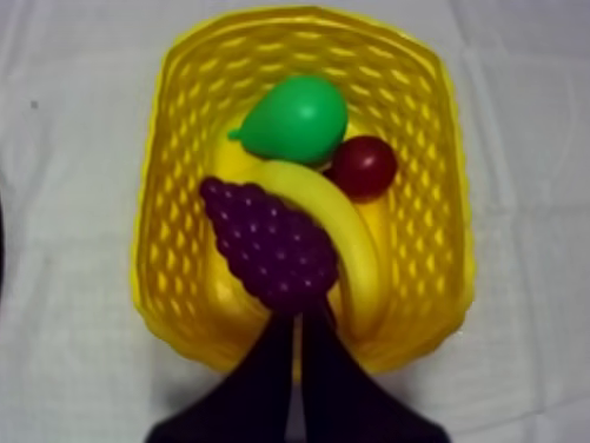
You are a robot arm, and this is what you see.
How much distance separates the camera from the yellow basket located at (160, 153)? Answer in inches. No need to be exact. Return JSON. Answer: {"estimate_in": 10}
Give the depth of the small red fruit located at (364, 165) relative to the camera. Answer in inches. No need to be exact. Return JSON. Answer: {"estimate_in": 12}
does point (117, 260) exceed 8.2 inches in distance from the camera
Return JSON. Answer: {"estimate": true}
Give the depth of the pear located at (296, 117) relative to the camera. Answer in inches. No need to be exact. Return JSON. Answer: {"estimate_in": 12}
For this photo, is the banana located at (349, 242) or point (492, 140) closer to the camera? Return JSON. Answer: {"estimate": "banana located at (349, 242)"}
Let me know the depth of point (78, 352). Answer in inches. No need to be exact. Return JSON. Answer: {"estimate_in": 12}
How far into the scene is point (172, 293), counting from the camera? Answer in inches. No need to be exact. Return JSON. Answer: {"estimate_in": 10}
